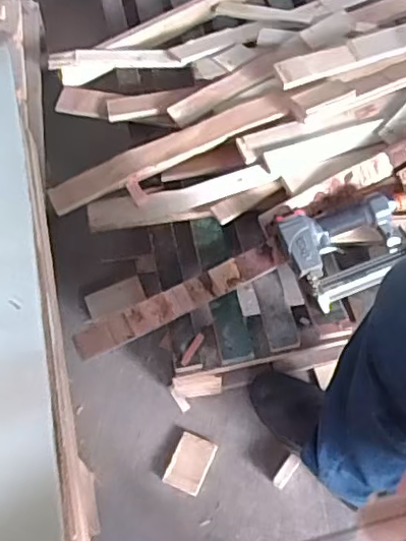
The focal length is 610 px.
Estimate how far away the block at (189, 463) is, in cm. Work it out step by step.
Edge pixels: (203, 437), (178, 490)
Actual size ≈ 9.2 cm
Size in the image = sqrt((203 - 178)^2 + (490 - 437)^2) = 59 px
Depth = focal length * actual size / size in the image = 610 * 9.2 / 59 = 95.1 cm
